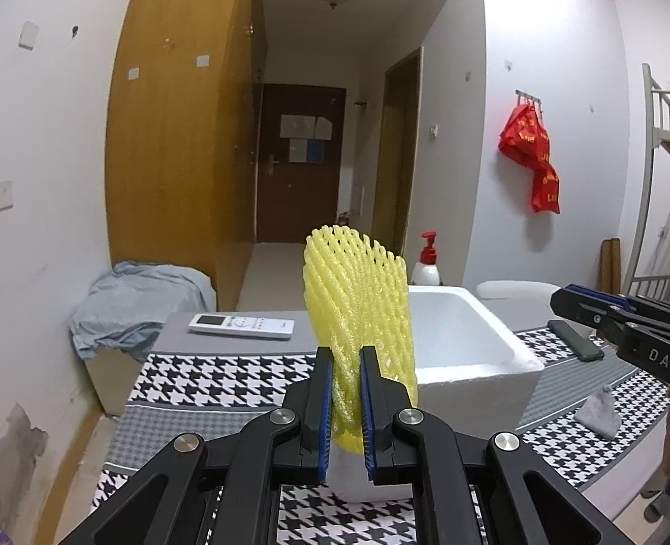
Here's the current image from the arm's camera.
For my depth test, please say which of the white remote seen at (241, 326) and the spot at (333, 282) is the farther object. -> the white remote seen at (241, 326)
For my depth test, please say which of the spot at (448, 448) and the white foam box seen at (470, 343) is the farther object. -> the white foam box seen at (470, 343)
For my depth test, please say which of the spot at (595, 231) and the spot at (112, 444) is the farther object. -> the spot at (595, 231)
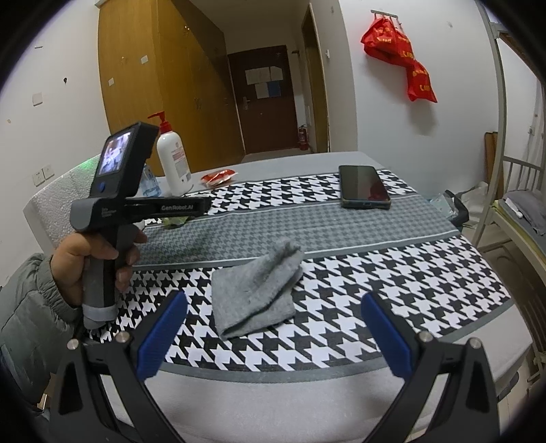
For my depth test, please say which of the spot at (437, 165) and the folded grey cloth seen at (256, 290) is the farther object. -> the spot at (437, 165)
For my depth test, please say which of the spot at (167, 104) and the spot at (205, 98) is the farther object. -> the spot at (205, 98)
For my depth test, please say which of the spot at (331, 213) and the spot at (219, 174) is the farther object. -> the spot at (219, 174)
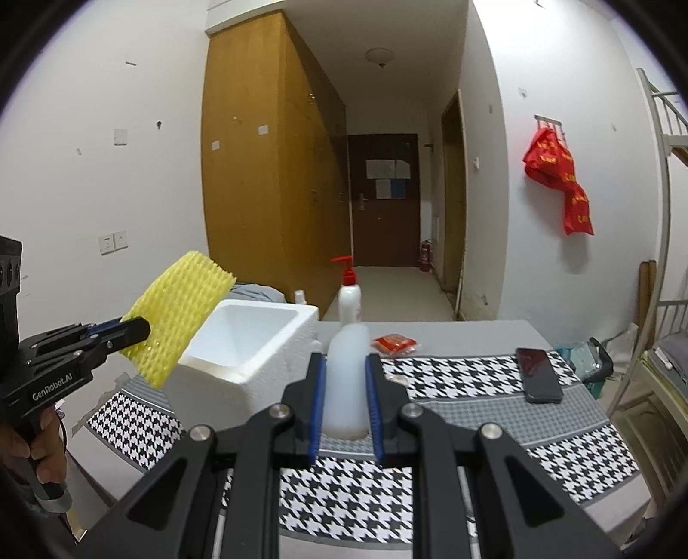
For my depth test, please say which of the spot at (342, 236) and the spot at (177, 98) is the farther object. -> the spot at (342, 236)
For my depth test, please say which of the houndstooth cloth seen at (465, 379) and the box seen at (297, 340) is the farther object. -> the houndstooth cloth
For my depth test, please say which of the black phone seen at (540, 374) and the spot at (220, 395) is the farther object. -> the black phone seen at (540, 374)
